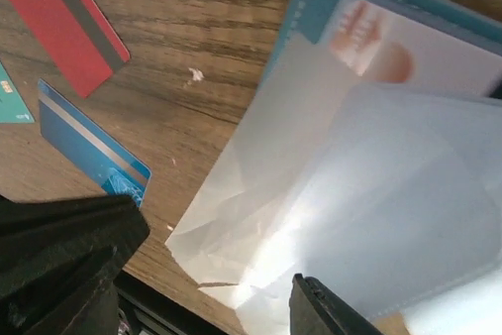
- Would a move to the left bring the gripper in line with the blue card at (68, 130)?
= Yes
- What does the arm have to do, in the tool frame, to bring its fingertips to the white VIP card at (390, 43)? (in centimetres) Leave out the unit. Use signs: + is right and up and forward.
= [4.2, 5.8, 1.9]
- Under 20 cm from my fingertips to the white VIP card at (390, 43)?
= Yes
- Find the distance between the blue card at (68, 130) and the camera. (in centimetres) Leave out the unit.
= 23.1
